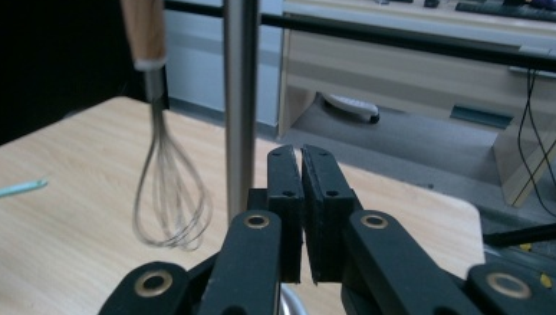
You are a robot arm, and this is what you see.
What distance is the rack pole at (242,87) from the camera at?
(A) 8.2 centimetres (B) 2.0 centimetres (C) 4.1 centimetres (D) 16.5 centimetres
Answer: D
how far past the surface at (256,223) is the surface at (382,134), depth-wise
(A) 342.4 centimetres (B) 176.1 centimetres (C) 90.6 centimetres (D) 665.5 centimetres
Answer: B
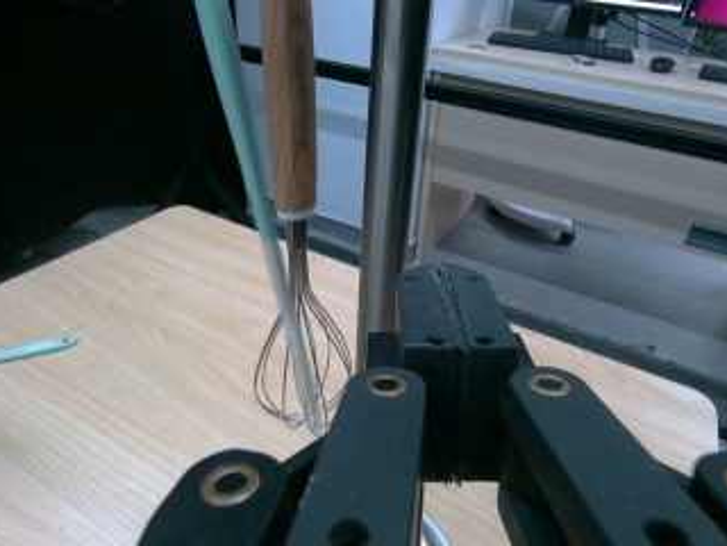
What distance is the surface at (650,285) from the camera at?
(A) 267.0 centimetres (B) 168.5 centimetres
Answer: B
how far past the surface at (410,296) is the surface at (519,83), depth-wise
(A) 234.1 centimetres (B) 118.6 centimetres (C) 166.6 centimetres
Answer: B
